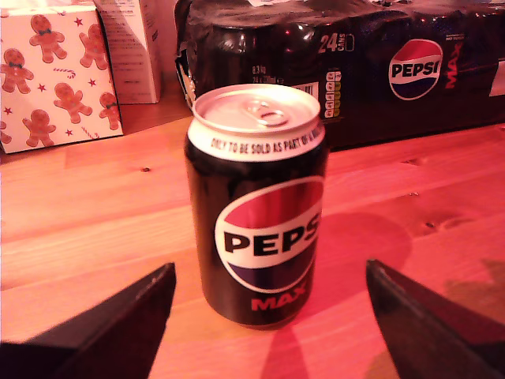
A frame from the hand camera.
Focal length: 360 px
<question>Judging by the image, how wide do you think the can located at <256, 149> is?</question>
<answer>About 5.8 centimetres</answer>
<question>Tell me how far it is between the can located at <256, 149> and the gingerbread-print box located at <58, 100>.</question>
<answer>About 29.4 centimetres</answer>
<question>How long is the can located at <256, 149> please?</question>
<answer>About 12.0 centimetres</answer>
<question>Compute the depth of the can located at <256, 149> in camera coordinates.</question>
<answer>About 13.3 centimetres</answer>
